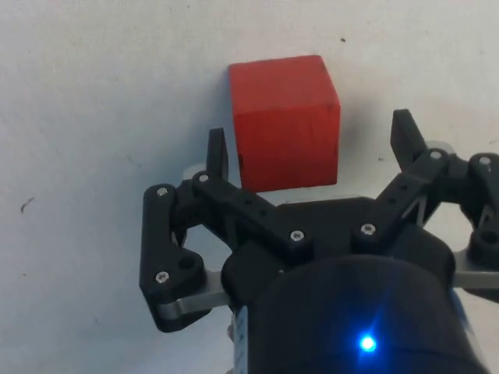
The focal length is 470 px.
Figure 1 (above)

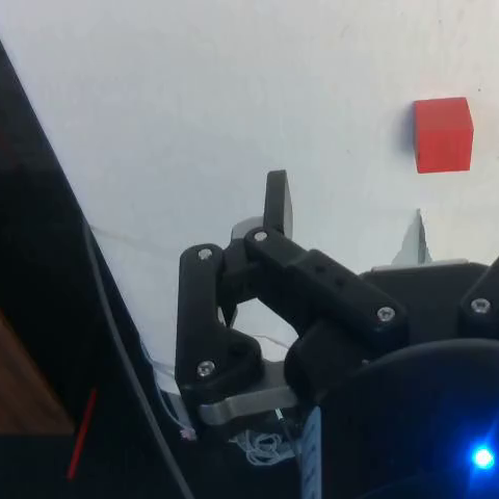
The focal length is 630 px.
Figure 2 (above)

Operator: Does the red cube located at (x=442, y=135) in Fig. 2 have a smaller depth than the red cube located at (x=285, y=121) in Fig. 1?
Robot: no
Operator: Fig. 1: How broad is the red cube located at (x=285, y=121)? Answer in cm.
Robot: 4.7 cm
